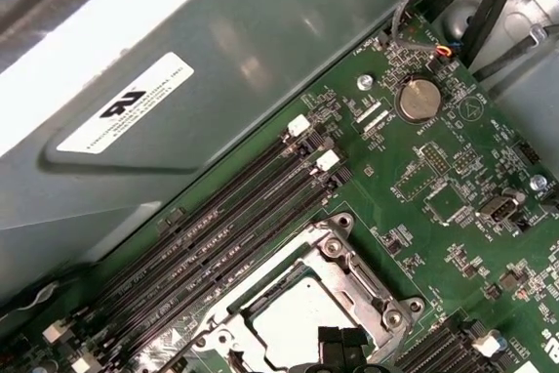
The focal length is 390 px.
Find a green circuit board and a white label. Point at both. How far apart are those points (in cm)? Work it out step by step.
Green circuit board: at (415, 194), depth ≈ 19.3 cm
White label: at (170, 71), depth ≈ 8.2 cm
Difference in the image plane ≈ 8.7 cm
Depth difference = 19.3 - 8.2 = 11.1 cm
Distance = √(difference in the image plane² + depth difference²) = √(8.7² + 11.1²) = 14.1 cm
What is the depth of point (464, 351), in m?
0.19
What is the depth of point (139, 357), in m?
0.19
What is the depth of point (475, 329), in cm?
17.7
